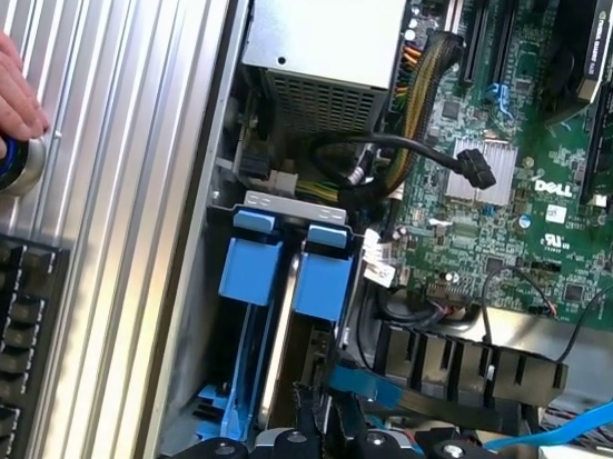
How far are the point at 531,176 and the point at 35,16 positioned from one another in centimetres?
42.5

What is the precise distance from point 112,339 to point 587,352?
0.368m

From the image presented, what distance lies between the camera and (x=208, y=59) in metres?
0.362

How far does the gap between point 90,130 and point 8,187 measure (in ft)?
0.257

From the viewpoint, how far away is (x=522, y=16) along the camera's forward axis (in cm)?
33.2

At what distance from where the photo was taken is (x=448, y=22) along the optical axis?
0.319 metres

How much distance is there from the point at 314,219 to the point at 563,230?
0.742 feet

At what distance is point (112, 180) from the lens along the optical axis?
0.358 meters

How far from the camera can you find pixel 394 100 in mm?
306

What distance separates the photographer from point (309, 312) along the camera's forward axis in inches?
7.39

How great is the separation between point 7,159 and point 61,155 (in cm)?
4.1

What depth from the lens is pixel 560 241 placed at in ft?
1.054

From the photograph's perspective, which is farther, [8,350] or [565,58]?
[8,350]

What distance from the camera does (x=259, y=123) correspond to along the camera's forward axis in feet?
0.718

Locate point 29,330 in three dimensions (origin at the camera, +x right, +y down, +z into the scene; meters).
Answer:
(-0.210, 0.077, 0.320)

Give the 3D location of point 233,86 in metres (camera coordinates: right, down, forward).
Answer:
(-0.031, -0.061, 0.185)

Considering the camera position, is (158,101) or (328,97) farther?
(158,101)

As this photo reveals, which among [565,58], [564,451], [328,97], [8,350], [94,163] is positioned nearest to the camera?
[328,97]

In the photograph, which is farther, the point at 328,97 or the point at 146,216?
the point at 146,216

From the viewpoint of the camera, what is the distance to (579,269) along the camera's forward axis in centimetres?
32.0

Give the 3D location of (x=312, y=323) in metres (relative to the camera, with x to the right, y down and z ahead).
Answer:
(0.002, 0.042, 0.193)

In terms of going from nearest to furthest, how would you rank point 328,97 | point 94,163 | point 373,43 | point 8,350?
point 373,43 → point 328,97 → point 8,350 → point 94,163

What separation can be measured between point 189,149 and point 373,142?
0.176 metres
